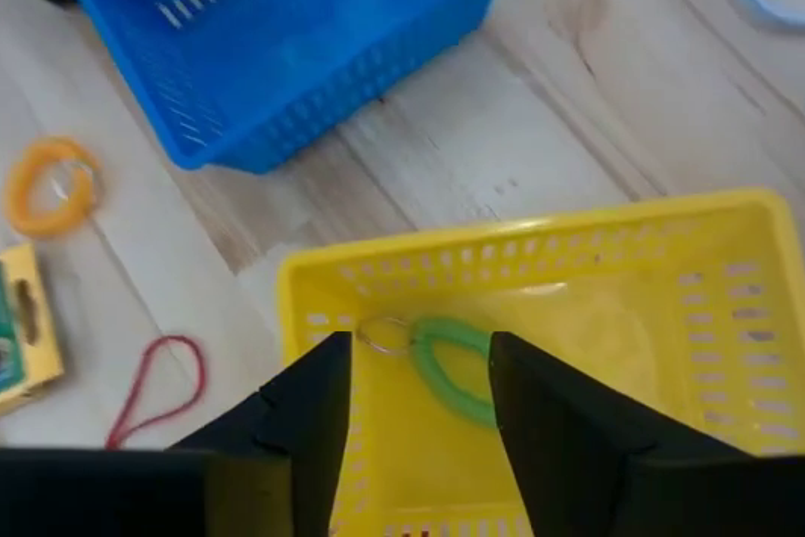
**Question:** In gripper-forward terms, how far away is the yellow bin located at column 654, row 288 from the tips in centimeters?
**Answer:** Roughly 8.1 centimeters.

**Question:** How far in front of the end effector tip, along its axis, is the blue bin located at column 247, row 77 in centimeters?
**Answer:** Roughly 15.7 centimeters.

**Question:** What's the planar correction from the current tool axis to the blue bin located at column 247, row 77 in centimeters?
**Answer:** Left 7.2 centimeters; up 5.8 centimeters.

**Question:** side-to-side offset of the yellow bin located at column 654, row 288 from fingertips
(Unit: centimeters)
**Answer:** Right 10.0 centimeters.

